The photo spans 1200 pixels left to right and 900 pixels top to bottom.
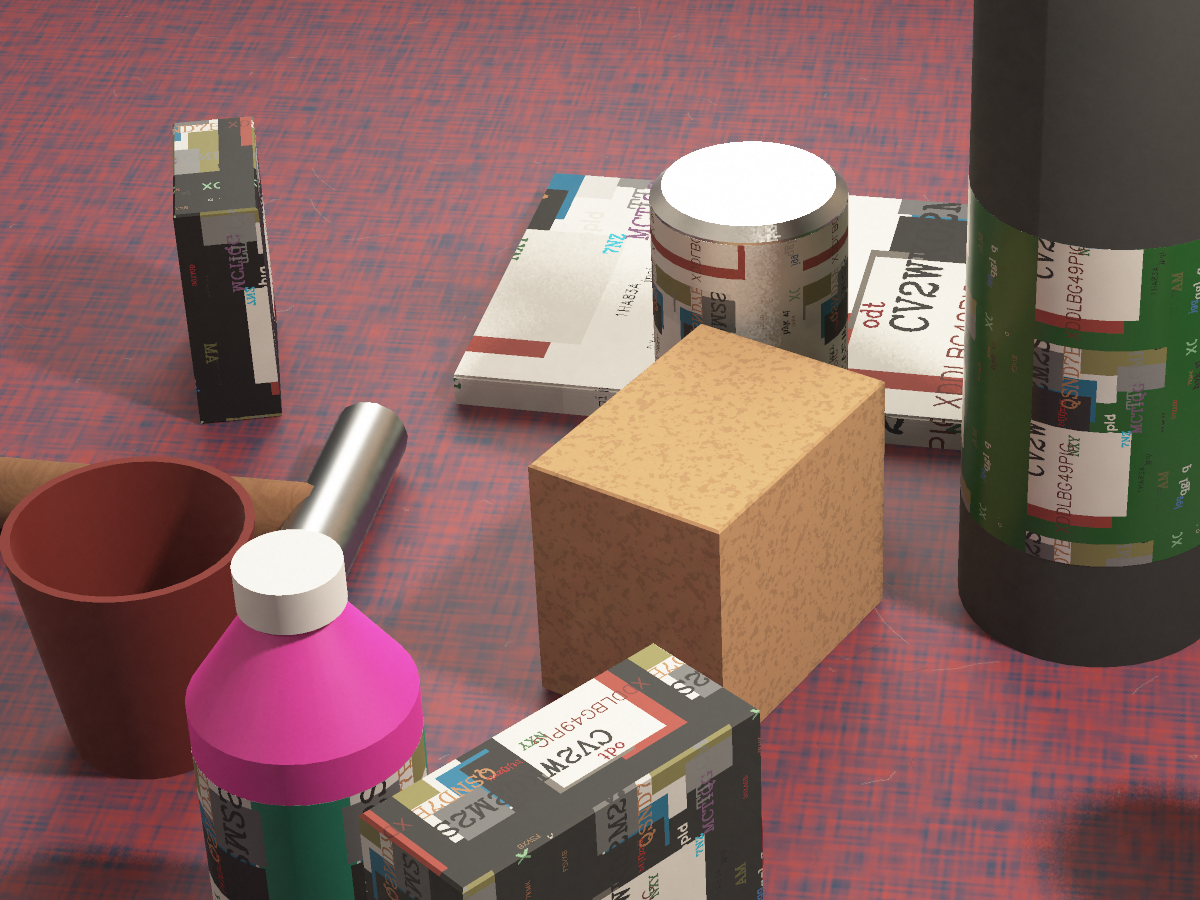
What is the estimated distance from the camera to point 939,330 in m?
1.151

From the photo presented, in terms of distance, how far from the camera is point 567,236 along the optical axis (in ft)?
4.006

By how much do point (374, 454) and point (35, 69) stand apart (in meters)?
0.399

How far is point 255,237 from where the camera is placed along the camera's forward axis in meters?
1.100

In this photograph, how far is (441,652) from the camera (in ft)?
3.344

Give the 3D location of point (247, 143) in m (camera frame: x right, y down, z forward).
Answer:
(-0.129, -0.112, 1.135)

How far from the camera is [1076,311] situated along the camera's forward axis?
927 mm

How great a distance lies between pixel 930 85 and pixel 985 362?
40.2 cm

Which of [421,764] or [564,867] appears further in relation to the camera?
[421,764]

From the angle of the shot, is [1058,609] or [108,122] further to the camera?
[108,122]

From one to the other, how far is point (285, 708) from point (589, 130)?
0.548m

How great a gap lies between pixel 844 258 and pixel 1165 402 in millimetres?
133

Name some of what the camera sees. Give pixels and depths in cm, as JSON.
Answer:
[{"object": "bottle", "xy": [298, 726], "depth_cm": 81.9}, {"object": "box", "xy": [226, 269], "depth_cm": 110.6}]

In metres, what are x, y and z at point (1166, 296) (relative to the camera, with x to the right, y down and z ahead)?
(0.169, -0.046, 0.923)

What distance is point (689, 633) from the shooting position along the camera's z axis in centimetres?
94.7

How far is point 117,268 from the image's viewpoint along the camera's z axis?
1.239m

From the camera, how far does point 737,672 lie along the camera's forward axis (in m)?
0.956
